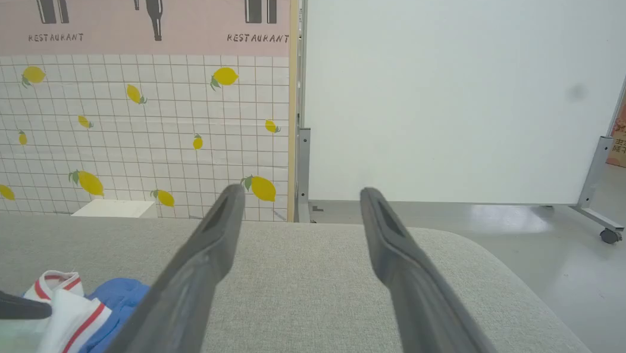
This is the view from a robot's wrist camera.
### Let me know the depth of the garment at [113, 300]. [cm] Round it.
25

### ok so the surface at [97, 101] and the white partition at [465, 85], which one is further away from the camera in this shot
white partition at [465, 85]

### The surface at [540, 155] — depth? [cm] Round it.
112

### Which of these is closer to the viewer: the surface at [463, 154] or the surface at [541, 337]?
surface at [541, 337]

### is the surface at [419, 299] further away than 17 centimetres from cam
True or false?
False.

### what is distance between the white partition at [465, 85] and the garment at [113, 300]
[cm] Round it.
111

